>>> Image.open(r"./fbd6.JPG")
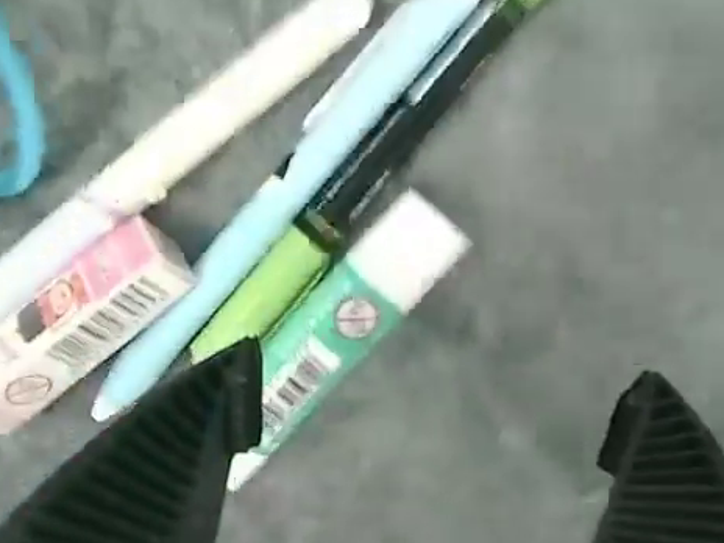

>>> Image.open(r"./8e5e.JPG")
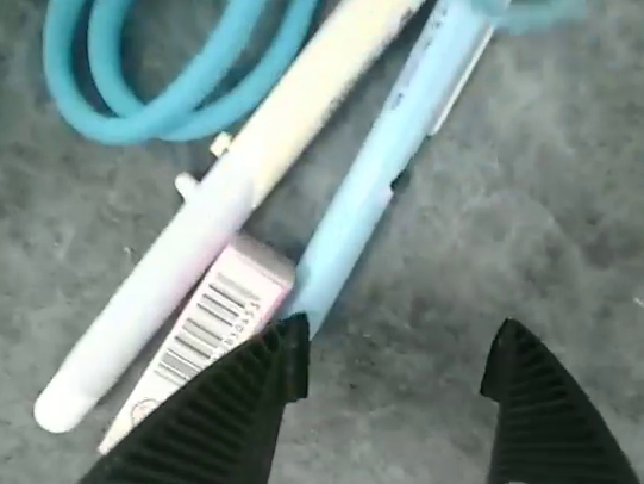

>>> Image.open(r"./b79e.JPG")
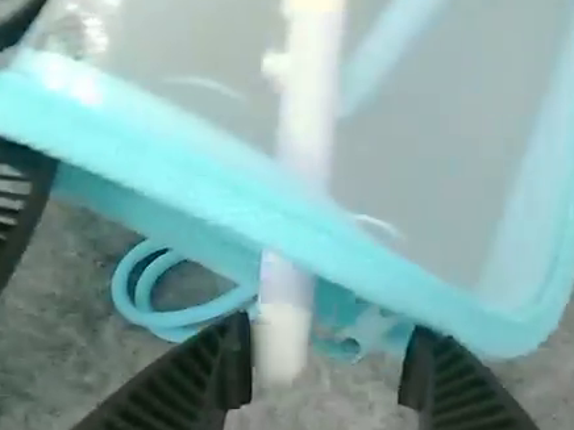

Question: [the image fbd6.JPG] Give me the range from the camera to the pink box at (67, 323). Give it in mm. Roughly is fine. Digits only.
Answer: 150

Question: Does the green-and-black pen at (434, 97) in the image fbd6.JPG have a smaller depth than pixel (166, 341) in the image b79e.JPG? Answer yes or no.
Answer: yes

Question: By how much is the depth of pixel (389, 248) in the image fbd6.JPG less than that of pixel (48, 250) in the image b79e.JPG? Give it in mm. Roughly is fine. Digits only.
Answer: 66

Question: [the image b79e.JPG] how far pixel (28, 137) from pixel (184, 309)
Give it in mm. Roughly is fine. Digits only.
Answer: 127

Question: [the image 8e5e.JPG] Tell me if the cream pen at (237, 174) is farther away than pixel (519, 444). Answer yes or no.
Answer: yes

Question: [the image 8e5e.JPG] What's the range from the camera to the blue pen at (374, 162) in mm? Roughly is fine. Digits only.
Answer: 110

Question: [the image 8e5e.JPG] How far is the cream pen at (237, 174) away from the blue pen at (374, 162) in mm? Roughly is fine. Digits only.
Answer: 28

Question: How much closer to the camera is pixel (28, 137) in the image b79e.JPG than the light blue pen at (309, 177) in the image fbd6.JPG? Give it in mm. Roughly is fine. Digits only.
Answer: 55

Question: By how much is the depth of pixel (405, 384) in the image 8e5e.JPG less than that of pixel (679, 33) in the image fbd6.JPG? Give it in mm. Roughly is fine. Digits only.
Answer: 44

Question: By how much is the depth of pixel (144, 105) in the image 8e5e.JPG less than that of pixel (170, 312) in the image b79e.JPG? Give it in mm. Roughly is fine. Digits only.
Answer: 113

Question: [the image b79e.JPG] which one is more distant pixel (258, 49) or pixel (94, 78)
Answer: pixel (258, 49)

